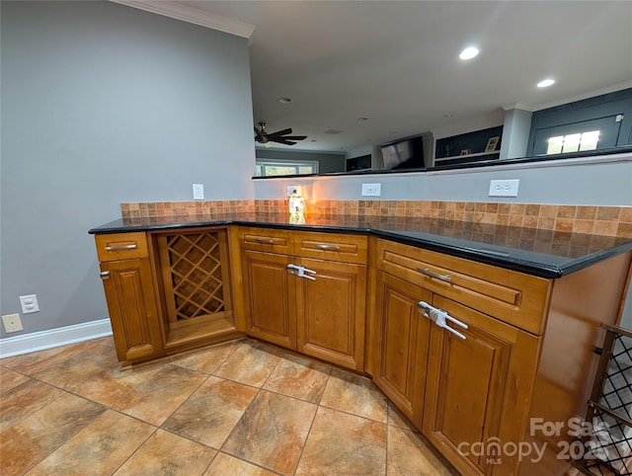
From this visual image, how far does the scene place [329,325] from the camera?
1.38 metres

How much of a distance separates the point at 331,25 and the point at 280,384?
2.53 metres

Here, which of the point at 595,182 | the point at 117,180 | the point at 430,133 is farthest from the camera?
the point at 430,133

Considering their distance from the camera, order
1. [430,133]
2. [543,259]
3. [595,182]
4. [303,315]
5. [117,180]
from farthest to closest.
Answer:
[430,133] → [117,180] → [303,315] → [595,182] → [543,259]

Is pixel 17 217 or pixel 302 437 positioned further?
pixel 17 217

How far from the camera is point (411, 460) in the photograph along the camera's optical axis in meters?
0.98

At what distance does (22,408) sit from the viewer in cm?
124

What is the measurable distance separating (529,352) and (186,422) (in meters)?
1.39

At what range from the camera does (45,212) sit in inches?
63.4

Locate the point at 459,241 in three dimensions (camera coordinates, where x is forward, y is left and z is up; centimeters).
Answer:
(87, -51, -1)

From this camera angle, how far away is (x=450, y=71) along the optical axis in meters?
2.83

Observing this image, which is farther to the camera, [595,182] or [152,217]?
[152,217]

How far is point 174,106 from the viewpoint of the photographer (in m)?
1.83

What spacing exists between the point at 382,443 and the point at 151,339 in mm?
1365

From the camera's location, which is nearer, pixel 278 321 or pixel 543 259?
pixel 543 259

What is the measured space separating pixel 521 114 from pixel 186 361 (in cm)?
586

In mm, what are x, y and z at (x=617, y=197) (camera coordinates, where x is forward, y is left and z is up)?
(910, -1109, 151)

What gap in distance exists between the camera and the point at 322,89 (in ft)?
10.6

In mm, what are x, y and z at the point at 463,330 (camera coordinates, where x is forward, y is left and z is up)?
(808, -482, -301)

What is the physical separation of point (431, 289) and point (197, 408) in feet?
4.07

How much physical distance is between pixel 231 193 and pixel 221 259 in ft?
1.92

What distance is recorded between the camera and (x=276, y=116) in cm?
438

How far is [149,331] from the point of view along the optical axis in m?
1.47
